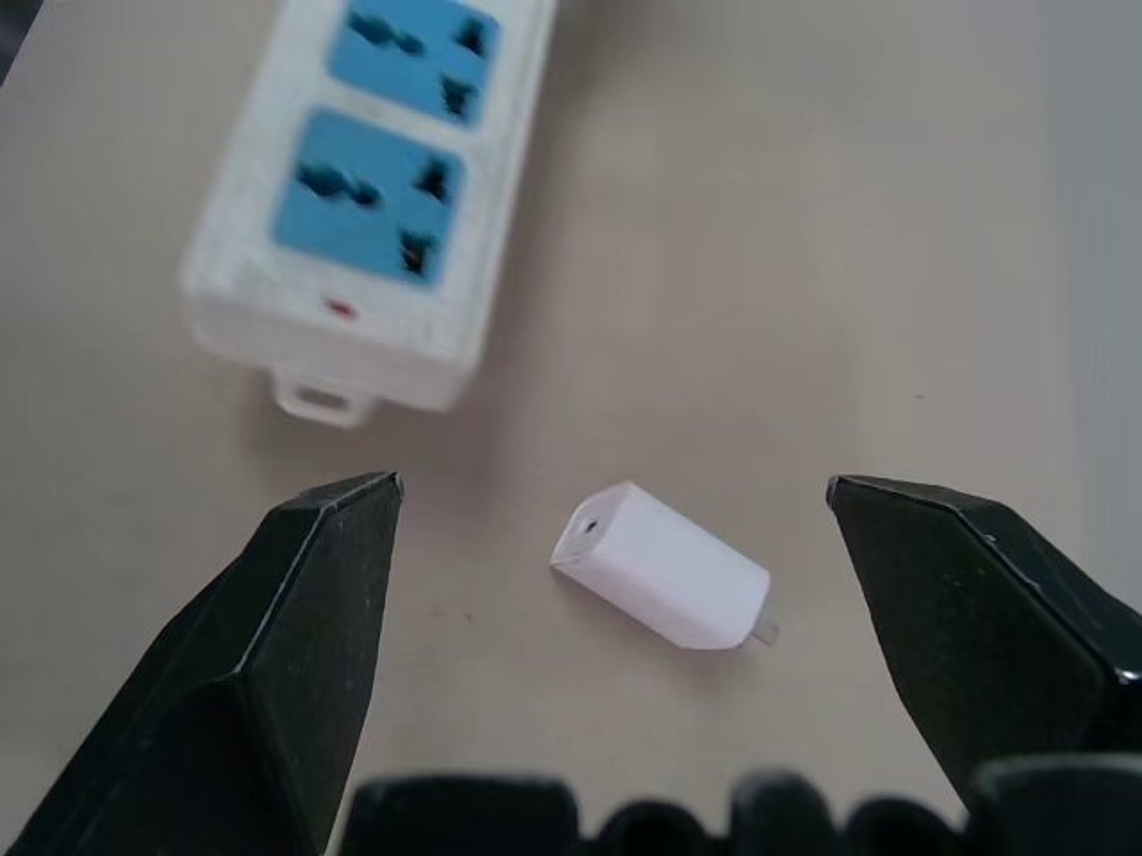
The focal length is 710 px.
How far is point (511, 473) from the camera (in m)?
0.195
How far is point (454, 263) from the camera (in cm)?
16.0
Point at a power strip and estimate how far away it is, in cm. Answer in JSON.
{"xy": [347, 250], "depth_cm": 15.1}
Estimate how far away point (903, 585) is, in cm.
8.4
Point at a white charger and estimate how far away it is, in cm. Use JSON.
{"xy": [648, 560], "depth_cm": 18.5}
